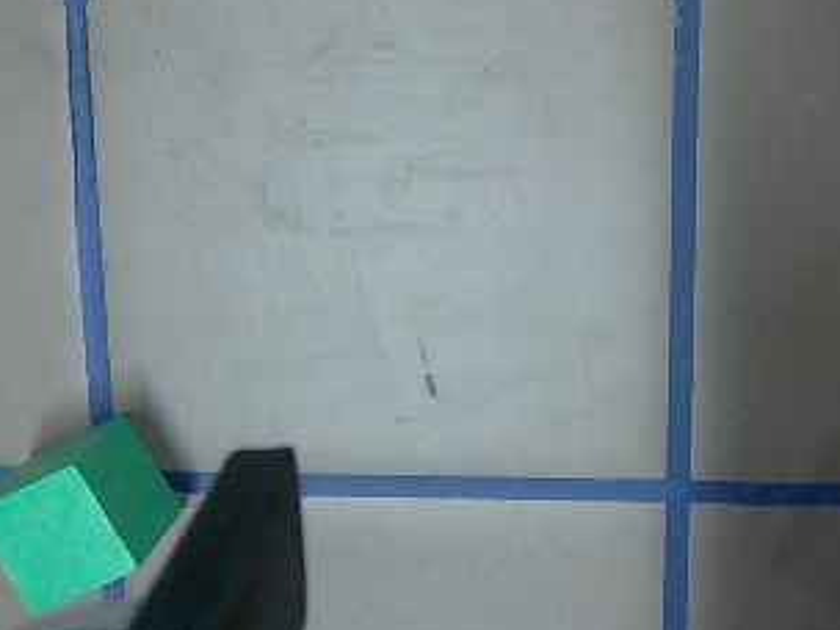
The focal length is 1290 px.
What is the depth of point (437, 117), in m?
0.509
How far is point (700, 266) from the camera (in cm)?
51.6
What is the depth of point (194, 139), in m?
0.515
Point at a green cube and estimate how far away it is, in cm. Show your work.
Location: (84, 512)
Edges: (43, 455), (115, 579)
Apparent size = sqrt((115 - 43)**2 + (579 - 455)**2) = 143 px
True size ~ 5.6 cm
Distance from the camera = focal length * true size / apparent size = 1290 * 5.6 / 143 = 50.5 cm
